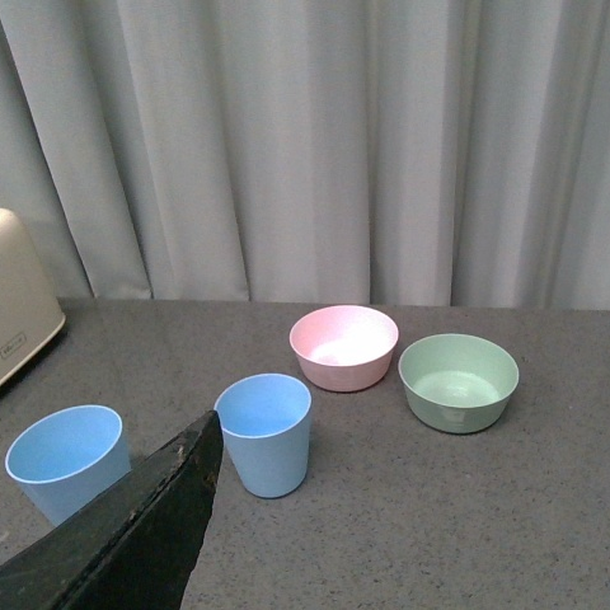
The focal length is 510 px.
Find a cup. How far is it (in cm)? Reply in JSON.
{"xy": [263, 409], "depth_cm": 44.7}
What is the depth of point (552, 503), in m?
0.418
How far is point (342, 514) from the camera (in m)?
0.411
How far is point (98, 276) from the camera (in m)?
0.704
